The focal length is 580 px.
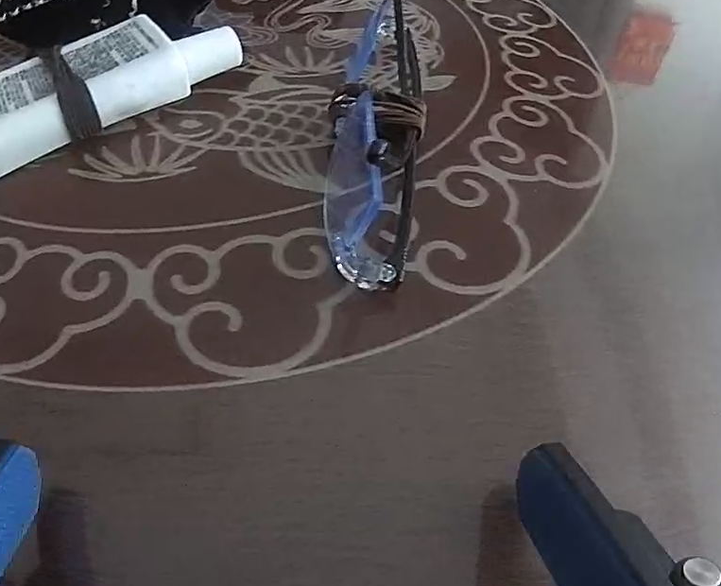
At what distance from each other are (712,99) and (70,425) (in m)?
0.289

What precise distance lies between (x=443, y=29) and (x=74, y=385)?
20.5 cm

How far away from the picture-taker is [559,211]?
0.168 m

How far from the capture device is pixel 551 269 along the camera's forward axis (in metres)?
0.153

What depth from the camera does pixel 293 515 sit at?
10.7 cm

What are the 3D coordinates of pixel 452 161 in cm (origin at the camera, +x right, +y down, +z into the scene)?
(2.9, -4.0, 17.6)

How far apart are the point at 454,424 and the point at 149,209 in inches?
3.93

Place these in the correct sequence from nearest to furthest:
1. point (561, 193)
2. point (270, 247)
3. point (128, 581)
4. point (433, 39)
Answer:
1. point (128, 581)
2. point (270, 247)
3. point (561, 193)
4. point (433, 39)

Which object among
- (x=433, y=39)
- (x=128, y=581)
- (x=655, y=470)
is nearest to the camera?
(x=128, y=581)

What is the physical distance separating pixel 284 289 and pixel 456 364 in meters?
0.045

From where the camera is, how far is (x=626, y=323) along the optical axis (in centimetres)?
14.4

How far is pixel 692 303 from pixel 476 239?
68 millimetres

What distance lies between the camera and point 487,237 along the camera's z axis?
0.157 meters

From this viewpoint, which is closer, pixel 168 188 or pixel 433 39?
pixel 168 188

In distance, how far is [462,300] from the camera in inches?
5.64

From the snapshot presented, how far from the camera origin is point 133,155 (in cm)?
16.9

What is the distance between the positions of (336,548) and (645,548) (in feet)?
0.186

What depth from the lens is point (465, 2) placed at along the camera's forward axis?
0.259m

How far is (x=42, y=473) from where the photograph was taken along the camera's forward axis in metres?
0.106

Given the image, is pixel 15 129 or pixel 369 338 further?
pixel 15 129

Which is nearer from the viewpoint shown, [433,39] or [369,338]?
[369,338]

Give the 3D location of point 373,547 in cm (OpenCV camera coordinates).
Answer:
(0.4, 4.9, 10.5)

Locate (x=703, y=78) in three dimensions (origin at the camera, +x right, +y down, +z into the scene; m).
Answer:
(0.178, -0.105, 0.246)
